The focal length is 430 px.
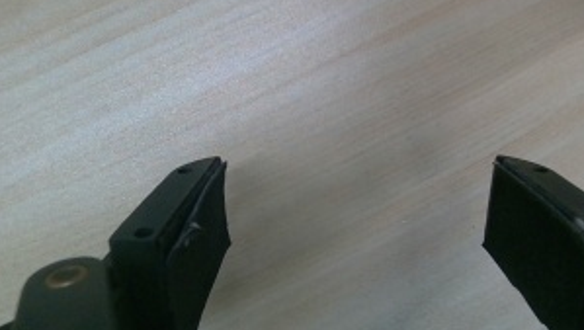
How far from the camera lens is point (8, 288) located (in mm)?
116

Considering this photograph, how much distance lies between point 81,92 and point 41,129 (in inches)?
0.55

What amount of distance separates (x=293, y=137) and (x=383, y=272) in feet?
0.161

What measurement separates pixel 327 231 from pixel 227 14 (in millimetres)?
68

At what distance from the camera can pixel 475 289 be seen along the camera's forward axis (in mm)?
131

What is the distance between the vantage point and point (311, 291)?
0.412 feet

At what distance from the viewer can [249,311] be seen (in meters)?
0.124

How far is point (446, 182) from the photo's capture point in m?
0.129

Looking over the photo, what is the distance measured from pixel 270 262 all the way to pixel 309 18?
72mm

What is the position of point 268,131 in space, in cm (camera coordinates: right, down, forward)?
(-0.6, -1.0, 12.2)

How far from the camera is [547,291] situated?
0.075m

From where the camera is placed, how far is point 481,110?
129 mm

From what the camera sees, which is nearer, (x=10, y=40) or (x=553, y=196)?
(x=553, y=196)

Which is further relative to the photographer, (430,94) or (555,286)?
(430,94)

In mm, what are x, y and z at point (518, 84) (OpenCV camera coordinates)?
(72, -26, 130)

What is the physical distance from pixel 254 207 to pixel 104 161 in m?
0.043

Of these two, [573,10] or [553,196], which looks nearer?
[553,196]

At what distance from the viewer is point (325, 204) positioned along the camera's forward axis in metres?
0.125

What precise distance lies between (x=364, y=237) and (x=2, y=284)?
99 millimetres

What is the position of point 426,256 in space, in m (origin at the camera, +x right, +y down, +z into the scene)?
(0.042, 0.028, 0.129)

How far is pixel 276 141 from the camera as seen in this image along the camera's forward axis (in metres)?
0.123
